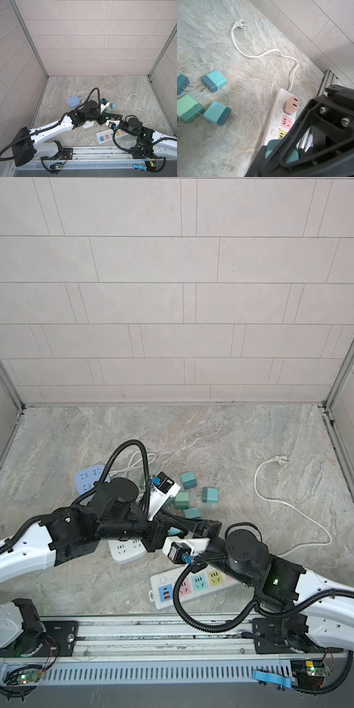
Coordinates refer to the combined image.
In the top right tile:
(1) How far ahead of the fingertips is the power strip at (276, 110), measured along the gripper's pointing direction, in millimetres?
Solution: about 189 mm
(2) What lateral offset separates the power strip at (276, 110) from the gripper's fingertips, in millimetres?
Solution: left 9 mm
